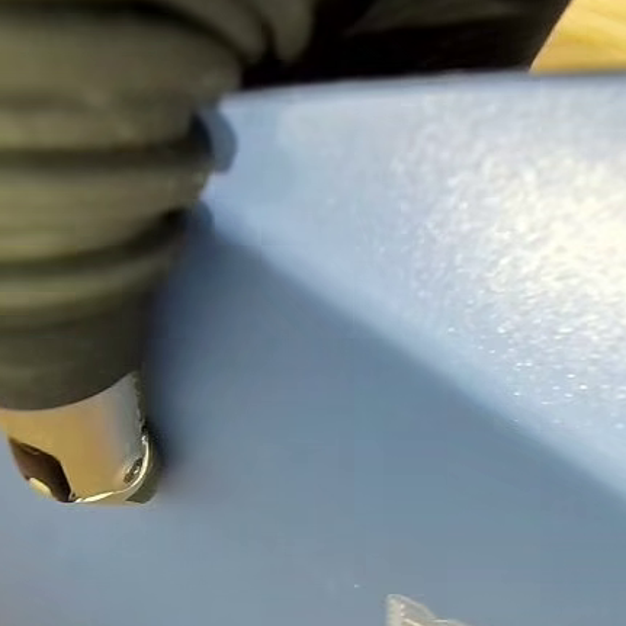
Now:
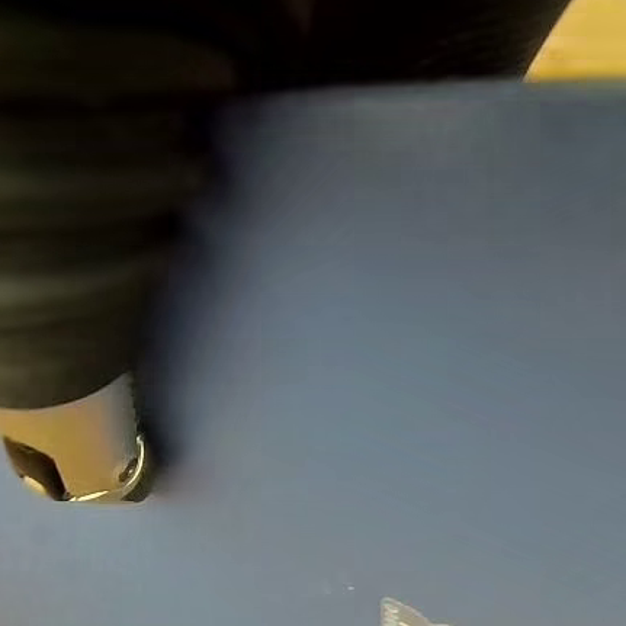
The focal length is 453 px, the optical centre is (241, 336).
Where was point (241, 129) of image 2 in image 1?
moved
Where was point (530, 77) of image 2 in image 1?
on the gripper
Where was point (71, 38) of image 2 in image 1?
on the gripper
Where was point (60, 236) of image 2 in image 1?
on the gripper
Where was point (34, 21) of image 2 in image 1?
on the gripper
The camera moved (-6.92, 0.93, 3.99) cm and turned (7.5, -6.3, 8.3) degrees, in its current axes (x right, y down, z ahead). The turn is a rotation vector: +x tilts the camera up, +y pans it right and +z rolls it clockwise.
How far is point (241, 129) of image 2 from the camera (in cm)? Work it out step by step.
In image 1: it moved, so can't triangulate
Depth ≈ 6.5 cm
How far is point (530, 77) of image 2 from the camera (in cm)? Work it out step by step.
In image 1: it moves with the camera, so can't triangulate
Depth ≈ 5.1 cm
